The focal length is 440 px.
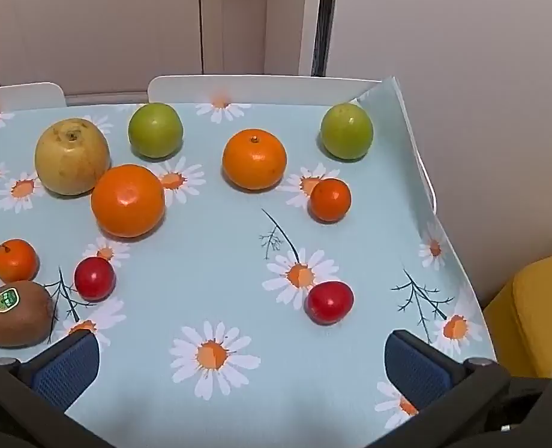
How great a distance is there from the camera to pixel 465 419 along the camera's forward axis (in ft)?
0.215

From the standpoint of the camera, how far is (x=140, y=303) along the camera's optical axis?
32.3 cm

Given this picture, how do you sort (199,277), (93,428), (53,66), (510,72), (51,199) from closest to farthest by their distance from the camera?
(93,428), (199,277), (51,199), (510,72), (53,66)

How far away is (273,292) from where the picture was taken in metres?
0.341

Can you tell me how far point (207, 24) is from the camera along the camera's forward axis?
1.270 meters

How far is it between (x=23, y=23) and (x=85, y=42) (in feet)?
0.756

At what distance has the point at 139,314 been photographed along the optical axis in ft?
1.044

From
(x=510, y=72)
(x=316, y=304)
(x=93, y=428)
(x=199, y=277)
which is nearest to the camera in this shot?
(x=93, y=428)

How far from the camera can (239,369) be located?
296 mm

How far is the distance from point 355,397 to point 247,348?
84mm

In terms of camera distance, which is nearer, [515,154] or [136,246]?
[136,246]

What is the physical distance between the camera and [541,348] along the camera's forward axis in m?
0.663

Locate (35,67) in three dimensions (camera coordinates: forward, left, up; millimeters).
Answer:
(1309, 813, 543)

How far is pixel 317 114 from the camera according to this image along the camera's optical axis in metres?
0.495

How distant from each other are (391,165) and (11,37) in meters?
1.369

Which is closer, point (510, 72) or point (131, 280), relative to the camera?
point (131, 280)

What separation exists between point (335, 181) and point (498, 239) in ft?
2.095

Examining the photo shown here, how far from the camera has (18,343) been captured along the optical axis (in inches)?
10.77

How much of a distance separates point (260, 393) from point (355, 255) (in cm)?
14.4

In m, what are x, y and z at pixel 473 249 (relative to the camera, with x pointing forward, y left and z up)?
(0.874, -0.414, -0.052)

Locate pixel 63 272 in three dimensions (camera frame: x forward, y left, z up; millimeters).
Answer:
(335, 173, -40)

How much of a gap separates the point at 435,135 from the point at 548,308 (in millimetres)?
405

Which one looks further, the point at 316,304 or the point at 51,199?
the point at 51,199
